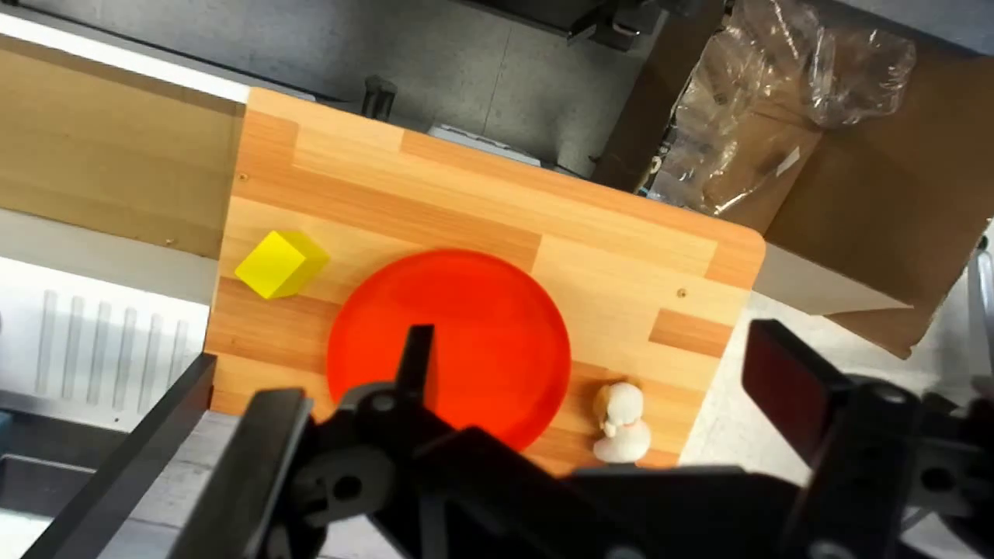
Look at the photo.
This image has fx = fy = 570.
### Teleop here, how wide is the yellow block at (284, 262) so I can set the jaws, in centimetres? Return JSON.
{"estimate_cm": 5.1}

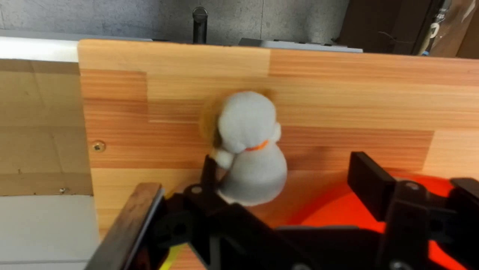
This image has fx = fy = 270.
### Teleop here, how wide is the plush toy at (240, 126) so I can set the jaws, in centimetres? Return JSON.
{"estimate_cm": 3.9}

